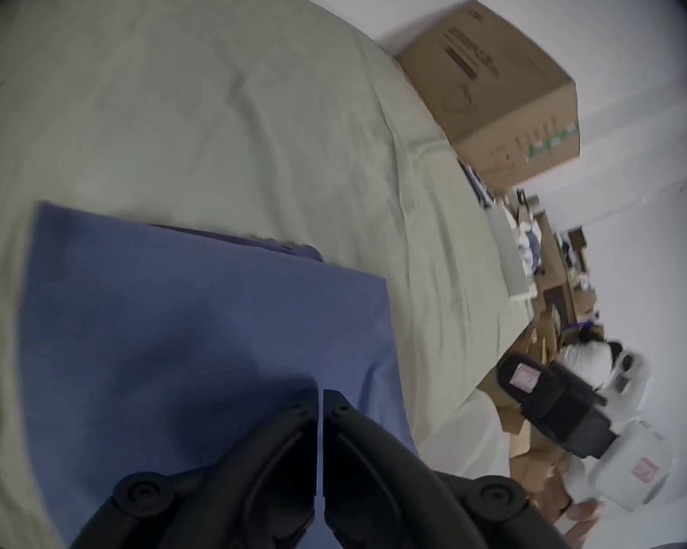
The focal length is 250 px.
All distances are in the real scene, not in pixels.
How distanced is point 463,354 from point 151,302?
34.2 cm

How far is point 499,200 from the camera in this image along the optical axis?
36.69 inches

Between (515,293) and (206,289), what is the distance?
0.73 m

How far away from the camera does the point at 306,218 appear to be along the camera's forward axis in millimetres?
187

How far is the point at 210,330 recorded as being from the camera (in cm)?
11.7

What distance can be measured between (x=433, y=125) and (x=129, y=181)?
755 mm

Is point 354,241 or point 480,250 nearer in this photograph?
point 354,241

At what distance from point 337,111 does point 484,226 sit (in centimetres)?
50.8

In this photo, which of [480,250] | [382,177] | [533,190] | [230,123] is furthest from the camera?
[533,190]

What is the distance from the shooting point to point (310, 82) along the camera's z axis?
0.860ft

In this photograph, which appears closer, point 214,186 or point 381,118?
point 214,186

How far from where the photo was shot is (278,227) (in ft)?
0.55

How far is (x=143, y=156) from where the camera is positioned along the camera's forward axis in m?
0.11

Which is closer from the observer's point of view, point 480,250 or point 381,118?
point 381,118

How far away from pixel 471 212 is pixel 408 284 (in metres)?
0.41

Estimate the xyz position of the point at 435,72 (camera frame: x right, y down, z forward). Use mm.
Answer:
(361, -759, 714)

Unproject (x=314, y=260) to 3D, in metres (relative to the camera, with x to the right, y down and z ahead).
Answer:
(-0.020, -0.009, 0.172)

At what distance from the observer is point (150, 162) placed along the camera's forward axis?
0.376ft

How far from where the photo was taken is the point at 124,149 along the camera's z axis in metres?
0.10

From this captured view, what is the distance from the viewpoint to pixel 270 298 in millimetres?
145

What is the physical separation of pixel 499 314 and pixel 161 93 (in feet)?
2.10

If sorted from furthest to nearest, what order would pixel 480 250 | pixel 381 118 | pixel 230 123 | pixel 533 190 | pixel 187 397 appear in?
pixel 533 190 → pixel 480 250 → pixel 381 118 → pixel 230 123 → pixel 187 397

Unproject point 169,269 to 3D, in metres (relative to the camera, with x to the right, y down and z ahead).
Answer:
(-0.089, -0.003, 0.109)
